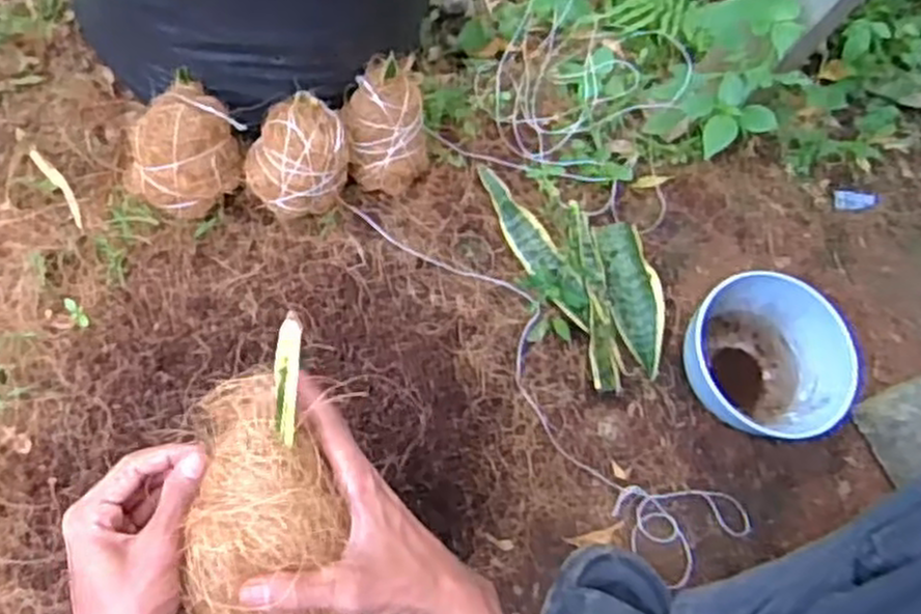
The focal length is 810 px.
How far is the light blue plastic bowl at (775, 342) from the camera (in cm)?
72.1
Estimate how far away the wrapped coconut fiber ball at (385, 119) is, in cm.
74.0
